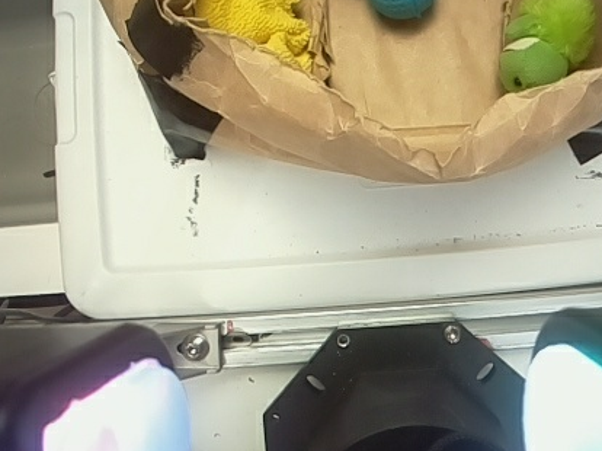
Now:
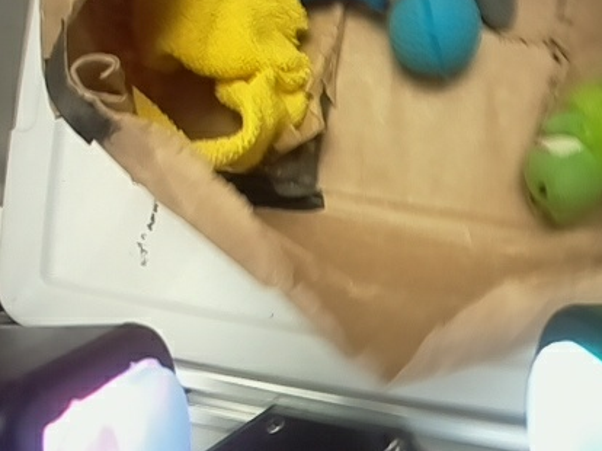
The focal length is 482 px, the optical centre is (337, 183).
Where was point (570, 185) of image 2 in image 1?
[537, 70]
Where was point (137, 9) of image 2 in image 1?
hidden
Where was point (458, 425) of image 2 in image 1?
[499, 307]
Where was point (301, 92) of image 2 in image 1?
[305, 52]
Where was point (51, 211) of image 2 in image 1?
[105, 207]
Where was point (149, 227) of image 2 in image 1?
[194, 201]
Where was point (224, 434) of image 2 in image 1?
[301, 364]
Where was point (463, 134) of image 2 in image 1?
[443, 63]
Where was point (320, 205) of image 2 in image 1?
hidden
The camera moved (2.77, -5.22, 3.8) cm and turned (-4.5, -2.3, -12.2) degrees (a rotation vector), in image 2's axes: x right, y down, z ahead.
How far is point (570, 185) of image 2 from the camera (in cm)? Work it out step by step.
In image 1: (537, 70)
Lens distortion: small
Without the rotation = (537, 70) rotated by (4.5, 2.3, 12.2) degrees = (588, 76)
Parallax in y = 76 - 185 = -109 px
Pixels from centre = 76 - 183 = -107 px
Depth = (focal length * move down - pixels from centre * move ahead) / parallax = (482 * (-5.22) - (-107) * 3.8) / (-109) = (-2516.04 - (-406.6)) / (-109) = -2109.44 / (-109) = 19.4 cm
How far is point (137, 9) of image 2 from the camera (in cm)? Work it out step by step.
In image 1: hidden, so can't triangulate
Depth by eye ~ 19.4 cm
